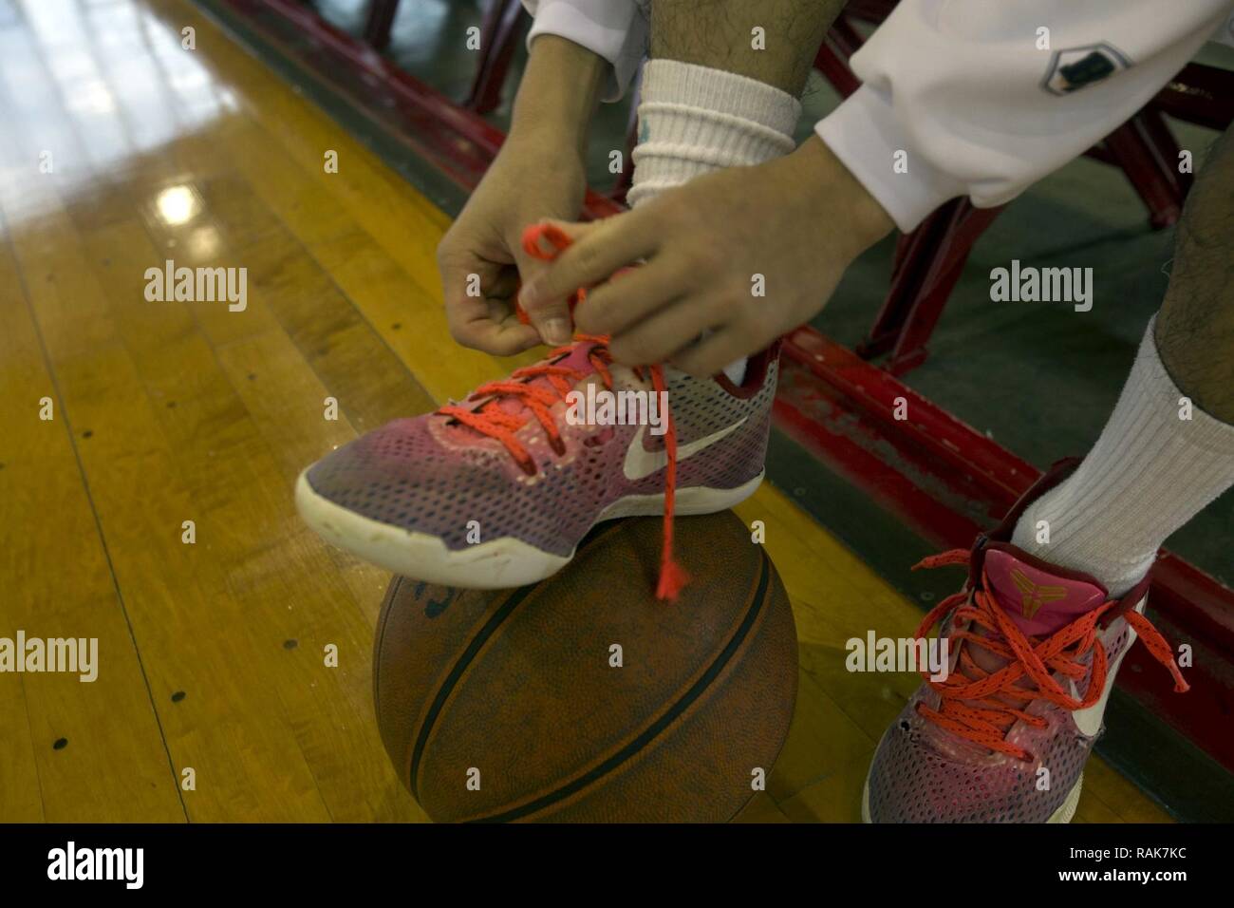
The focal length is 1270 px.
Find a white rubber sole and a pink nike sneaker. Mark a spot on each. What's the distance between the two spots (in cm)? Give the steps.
White rubber sole: pixel (481, 556), depth ≈ 68.2 cm
Pink nike sneaker: pixel (537, 471), depth ≈ 70.6 cm
Gap across the image ≈ 5.3 cm
Depth gap = 70.6 - 68.2 = 2.4 cm
Distance = sqrt(gap across the image^2 + depth gap^2) = sqrt(5.3^2 + 2.4^2) = 5.8 cm
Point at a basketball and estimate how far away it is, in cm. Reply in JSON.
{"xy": [592, 682], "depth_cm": 73.5}
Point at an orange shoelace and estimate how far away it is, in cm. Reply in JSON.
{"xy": [555, 394], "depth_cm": 73.5}
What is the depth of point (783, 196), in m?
0.642
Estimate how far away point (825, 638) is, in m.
0.985
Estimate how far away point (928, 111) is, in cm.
61.5
